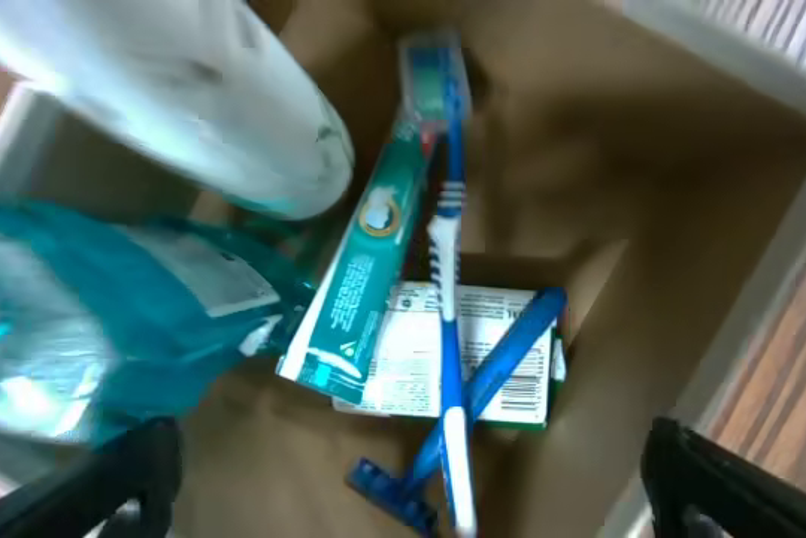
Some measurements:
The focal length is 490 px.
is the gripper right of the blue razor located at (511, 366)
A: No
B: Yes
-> A: No
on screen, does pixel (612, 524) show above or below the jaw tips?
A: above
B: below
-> B: below
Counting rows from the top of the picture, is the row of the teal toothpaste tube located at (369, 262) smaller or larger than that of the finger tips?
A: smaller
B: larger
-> A: smaller
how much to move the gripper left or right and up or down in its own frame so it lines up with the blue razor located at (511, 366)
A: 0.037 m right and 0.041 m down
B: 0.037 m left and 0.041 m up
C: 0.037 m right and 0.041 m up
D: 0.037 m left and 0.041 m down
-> A: 0.037 m right and 0.041 m down
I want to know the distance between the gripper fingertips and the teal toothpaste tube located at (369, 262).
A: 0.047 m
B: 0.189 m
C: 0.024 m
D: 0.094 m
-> D: 0.094 m
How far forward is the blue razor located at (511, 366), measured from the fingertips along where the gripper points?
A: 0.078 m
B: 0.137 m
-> A: 0.078 m
